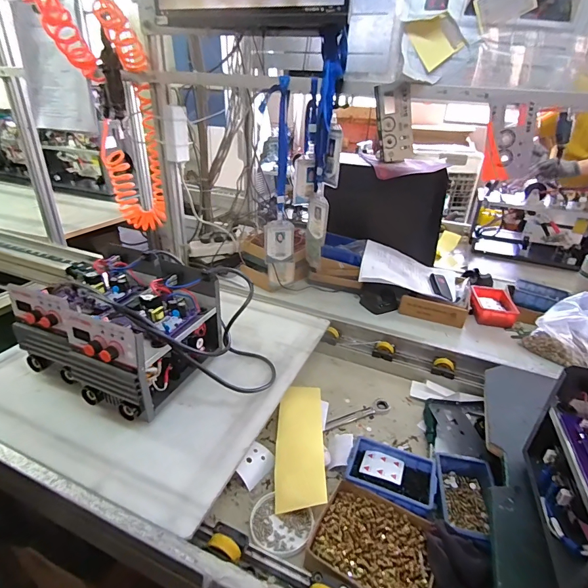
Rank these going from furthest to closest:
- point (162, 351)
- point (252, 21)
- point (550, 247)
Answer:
point (550, 247) → point (252, 21) → point (162, 351)

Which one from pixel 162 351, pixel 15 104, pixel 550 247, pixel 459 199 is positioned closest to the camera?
pixel 162 351

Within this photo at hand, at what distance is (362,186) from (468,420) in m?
0.685

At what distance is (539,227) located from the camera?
1.414 metres

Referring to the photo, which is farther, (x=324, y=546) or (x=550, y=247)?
(x=550, y=247)

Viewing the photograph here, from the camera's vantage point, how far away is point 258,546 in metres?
0.551

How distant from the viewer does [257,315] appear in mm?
959

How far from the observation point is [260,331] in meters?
0.905

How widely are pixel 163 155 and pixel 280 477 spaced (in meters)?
0.857

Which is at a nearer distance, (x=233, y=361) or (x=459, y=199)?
(x=233, y=361)

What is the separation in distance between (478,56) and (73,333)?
851 millimetres

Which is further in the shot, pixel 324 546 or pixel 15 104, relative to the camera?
pixel 15 104

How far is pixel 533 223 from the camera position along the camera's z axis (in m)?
1.423

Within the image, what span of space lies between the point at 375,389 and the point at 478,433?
9.04 inches

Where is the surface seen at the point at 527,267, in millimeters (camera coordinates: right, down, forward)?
(897, -102, 1380)

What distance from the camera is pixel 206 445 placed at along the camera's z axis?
2.031ft

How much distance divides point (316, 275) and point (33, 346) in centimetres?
72.8

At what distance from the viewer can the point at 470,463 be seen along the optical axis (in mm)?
653

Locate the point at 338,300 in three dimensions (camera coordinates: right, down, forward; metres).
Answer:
(0.131, 0.020, 1.071)

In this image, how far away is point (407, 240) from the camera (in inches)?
44.32

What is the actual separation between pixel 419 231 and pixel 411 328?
321mm

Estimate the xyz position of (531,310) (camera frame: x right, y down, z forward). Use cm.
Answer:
(65.7, 4.6, 99.2)

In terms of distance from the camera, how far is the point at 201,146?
1.233m
